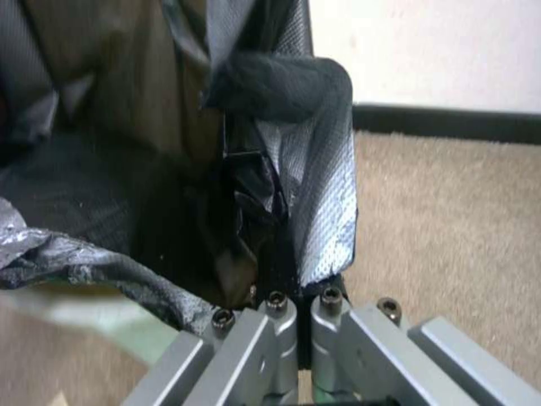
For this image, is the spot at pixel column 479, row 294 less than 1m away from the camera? Yes.
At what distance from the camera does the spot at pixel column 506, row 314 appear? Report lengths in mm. 401mm, roughly.
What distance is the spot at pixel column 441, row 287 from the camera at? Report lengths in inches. Somewhere near 16.7in.
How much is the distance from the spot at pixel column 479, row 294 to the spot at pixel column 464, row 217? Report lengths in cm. approx 10.9cm
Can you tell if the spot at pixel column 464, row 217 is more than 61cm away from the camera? No.
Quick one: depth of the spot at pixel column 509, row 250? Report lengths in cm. Approximately 44.8cm.
